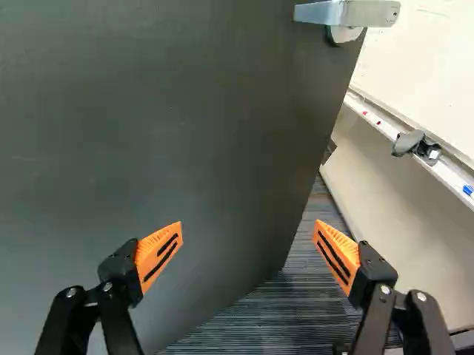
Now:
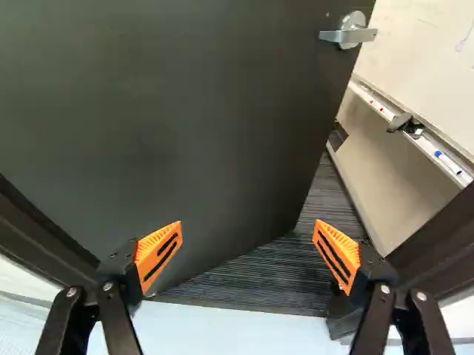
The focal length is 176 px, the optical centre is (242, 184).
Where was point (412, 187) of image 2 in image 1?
[422, 218]
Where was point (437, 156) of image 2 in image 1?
[468, 193]
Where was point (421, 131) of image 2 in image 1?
[438, 154]
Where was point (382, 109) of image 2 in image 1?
[380, 122]
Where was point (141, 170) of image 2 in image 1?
out of view
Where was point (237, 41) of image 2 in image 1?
[87, 22]
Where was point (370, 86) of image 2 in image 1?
[361, 94]
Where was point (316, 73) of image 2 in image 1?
[296, 86]
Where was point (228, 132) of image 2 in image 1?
[138, 202]
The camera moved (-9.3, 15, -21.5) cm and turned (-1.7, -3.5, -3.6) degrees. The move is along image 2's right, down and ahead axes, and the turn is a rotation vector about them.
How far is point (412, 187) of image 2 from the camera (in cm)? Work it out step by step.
In image 1: (422, 218)
Lens distortion: too large to triangulate
Depth by eye ≈ 87.5 cm
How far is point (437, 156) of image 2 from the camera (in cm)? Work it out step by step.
In image 1: (468, 193)
Lens distortion: too large to triangulate
Depth by eye ≈ 60.8 cm
